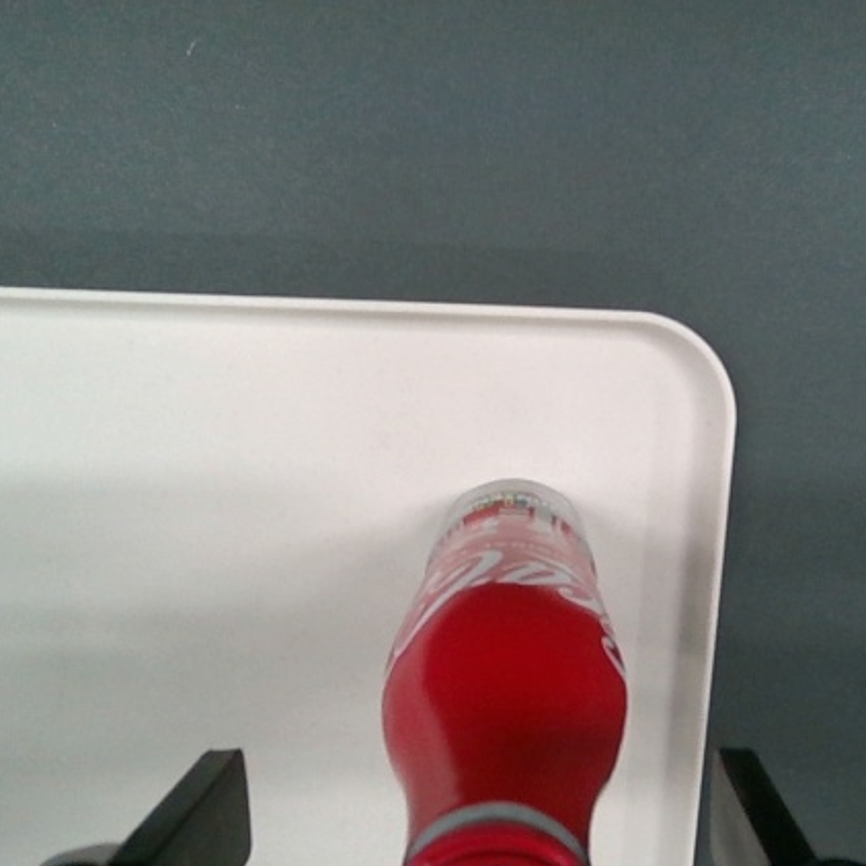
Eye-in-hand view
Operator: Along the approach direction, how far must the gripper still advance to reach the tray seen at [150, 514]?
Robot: 122 mm
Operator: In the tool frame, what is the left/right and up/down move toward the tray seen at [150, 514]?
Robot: left by 120 mm / up by 31 mm
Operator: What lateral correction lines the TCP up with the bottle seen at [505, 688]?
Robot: right by 7 mm
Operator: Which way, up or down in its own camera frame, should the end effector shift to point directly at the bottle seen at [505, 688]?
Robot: up
